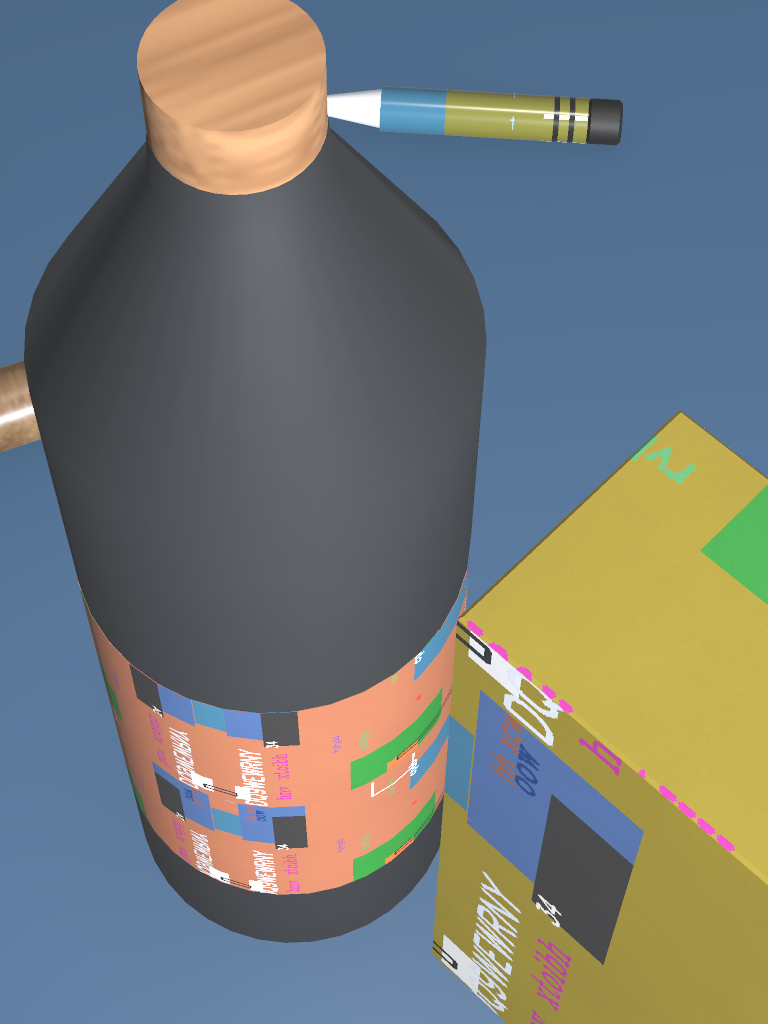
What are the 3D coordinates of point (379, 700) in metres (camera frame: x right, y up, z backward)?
(-0.001, -0.041, -0.466)

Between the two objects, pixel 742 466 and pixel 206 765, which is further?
pixel 206 765

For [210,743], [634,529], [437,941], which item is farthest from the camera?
[437,941]

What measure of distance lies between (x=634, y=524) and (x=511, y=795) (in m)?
0.071

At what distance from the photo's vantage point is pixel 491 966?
0.552 meters

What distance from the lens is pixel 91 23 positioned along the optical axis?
0.752m

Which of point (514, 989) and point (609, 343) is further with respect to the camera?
point (609, 343)

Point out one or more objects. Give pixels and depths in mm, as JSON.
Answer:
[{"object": "marker", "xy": [482, 114], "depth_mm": 716}]

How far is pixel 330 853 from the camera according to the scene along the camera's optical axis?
53.4cm

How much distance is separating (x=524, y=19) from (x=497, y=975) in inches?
13.97

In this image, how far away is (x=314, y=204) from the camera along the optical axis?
1.174 ft

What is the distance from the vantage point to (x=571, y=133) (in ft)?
2.352

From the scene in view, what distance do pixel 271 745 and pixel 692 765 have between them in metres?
0.112

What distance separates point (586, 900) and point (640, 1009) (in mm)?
39

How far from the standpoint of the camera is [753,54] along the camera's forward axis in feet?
2.449

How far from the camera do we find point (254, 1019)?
1.902ft

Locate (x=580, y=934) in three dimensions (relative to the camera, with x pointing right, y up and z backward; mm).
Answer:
(44, -95, -481)

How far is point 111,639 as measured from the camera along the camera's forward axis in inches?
18.11
